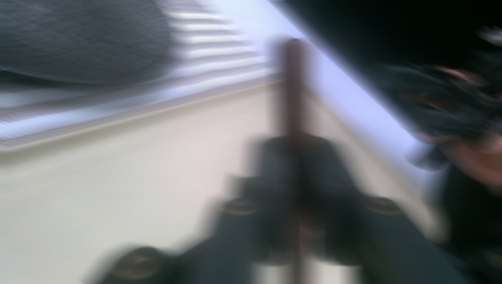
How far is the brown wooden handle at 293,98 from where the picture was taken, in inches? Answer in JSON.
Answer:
{"result_in": 3.2}
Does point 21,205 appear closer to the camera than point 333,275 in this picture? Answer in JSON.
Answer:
{"result": true}
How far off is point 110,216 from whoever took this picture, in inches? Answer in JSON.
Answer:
{"result_in": 6.8}
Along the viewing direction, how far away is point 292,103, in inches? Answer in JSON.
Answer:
{"result_in": 3.2}
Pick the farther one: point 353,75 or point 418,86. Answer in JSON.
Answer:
{"result": "point 353,75"}
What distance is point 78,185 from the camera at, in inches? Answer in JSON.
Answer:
{"result_in": 6.9}
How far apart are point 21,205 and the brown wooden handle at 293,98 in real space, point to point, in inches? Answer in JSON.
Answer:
{"result_in": 6.1}
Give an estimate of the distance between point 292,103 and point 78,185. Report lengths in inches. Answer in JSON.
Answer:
{"result_in": 5.9}
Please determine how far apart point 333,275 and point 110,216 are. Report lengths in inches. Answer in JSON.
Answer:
{"result_in": 6.6}
